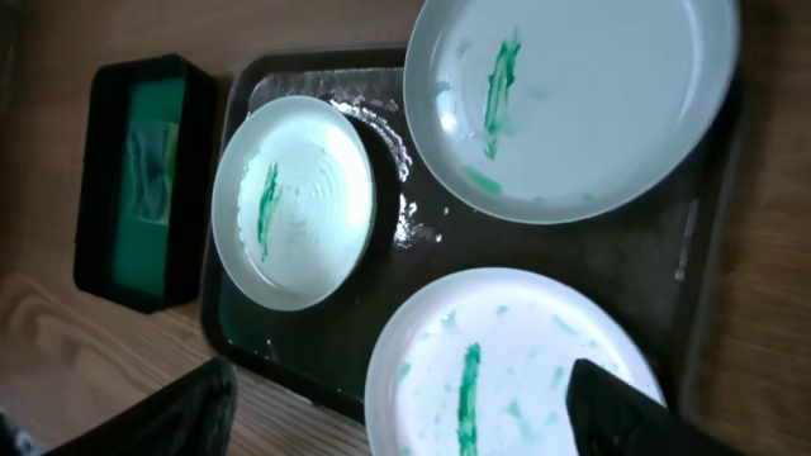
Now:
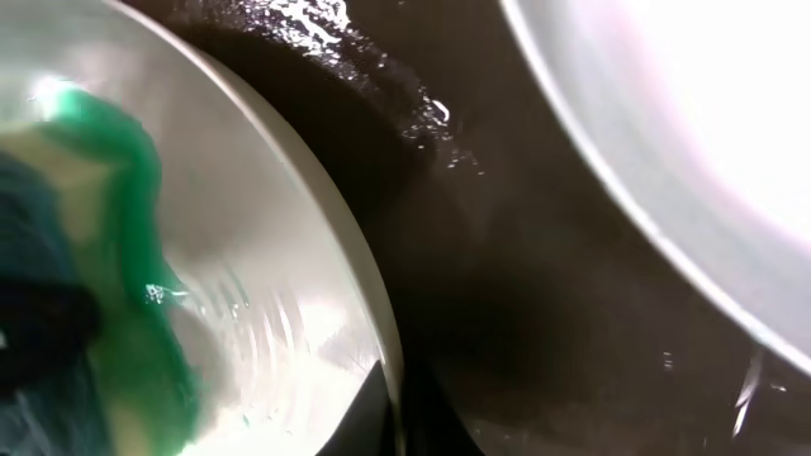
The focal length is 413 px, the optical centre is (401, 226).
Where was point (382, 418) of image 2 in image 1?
on the gripper
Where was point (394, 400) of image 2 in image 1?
on the gripper
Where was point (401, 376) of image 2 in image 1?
on the gripper
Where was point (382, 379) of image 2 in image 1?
on the gripper
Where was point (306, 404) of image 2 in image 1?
[346, 233]
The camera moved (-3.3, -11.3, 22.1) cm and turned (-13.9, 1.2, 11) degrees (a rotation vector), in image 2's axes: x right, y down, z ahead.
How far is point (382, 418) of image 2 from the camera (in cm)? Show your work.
Same point in image 1: it moves with the camera, so can't triangulate
Depth by eye ≈ 6.5 cm
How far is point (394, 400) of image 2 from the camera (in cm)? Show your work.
Same point in image 1: it moves with the camera, so can't triangulate
Depth by eye ≈ 7.9 cm
